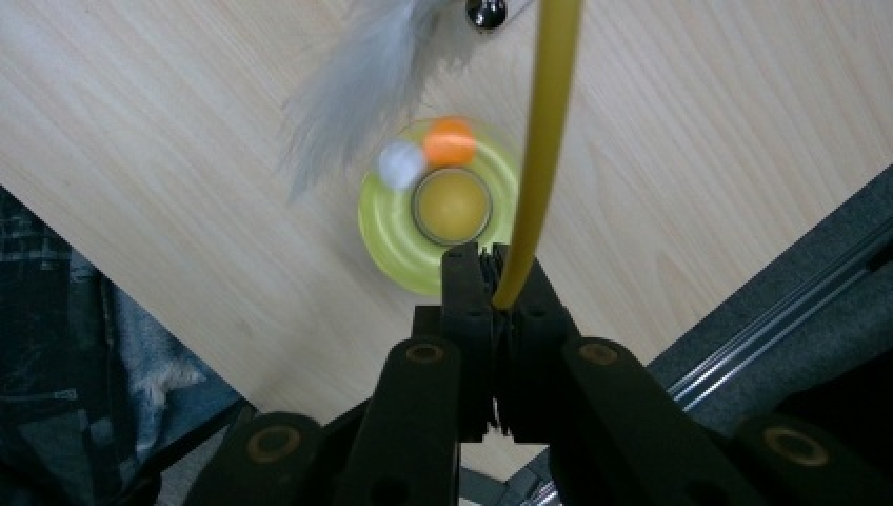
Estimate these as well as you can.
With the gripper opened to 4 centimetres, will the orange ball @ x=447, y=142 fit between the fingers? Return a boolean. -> true
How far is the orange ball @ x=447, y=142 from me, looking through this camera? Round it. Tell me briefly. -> Around 20 centimetres.
